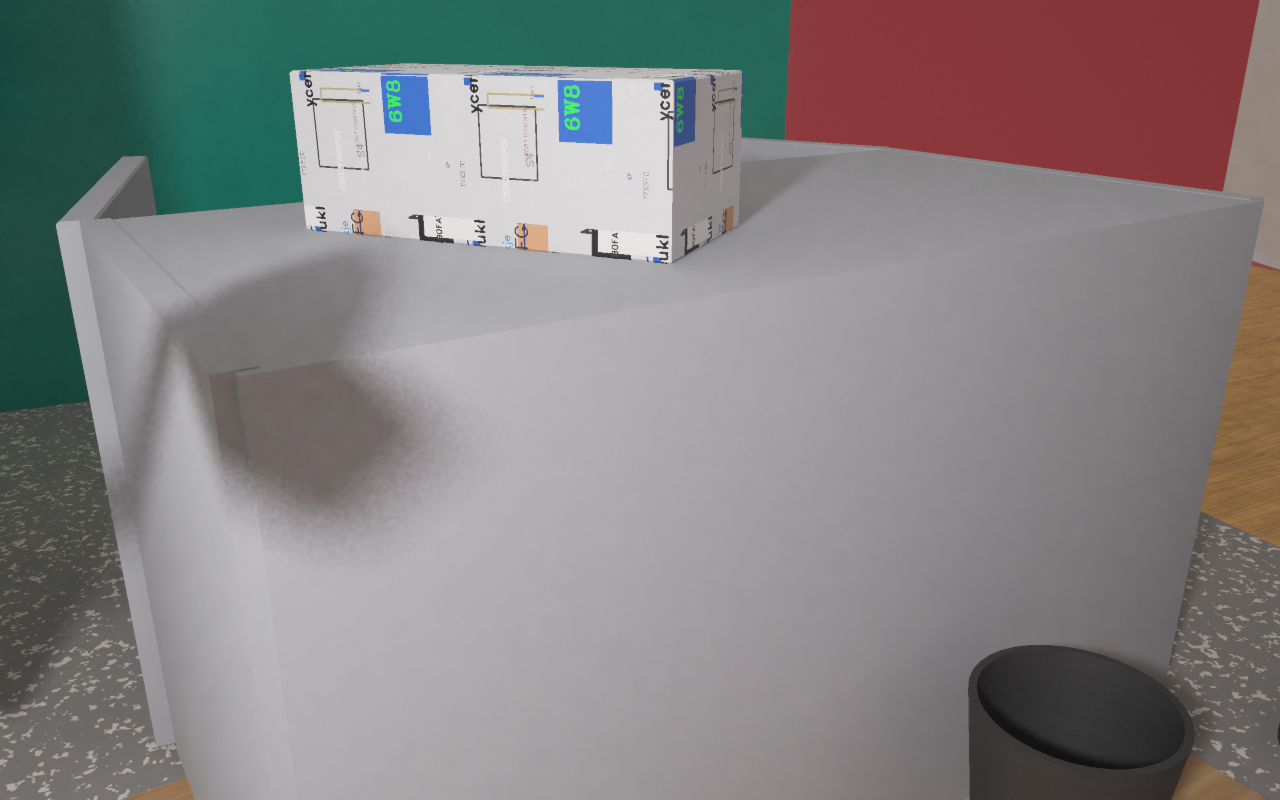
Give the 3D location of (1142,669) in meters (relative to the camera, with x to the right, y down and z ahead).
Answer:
(0.252, 0.135, 0.522)

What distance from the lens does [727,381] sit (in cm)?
31.1

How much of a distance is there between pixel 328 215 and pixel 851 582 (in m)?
0.232

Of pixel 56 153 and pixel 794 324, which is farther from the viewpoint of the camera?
pixel 56 153

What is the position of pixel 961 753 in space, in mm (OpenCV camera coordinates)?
(138, 152, 448)

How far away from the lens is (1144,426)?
454 millimetres

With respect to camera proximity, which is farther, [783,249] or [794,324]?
[783,249]

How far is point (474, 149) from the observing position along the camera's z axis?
0.350m

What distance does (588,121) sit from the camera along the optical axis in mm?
330

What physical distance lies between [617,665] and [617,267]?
0.124 meters

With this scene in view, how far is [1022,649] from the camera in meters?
0.402

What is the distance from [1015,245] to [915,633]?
0.497 ft

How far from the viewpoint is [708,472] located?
318 mm

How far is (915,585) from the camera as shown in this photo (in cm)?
39.4

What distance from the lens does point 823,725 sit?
0.388 meters

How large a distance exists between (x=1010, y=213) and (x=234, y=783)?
0.355m

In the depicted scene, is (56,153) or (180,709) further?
(56,153)

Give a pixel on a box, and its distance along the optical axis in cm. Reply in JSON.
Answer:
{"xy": [523, 156], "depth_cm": 34.3}
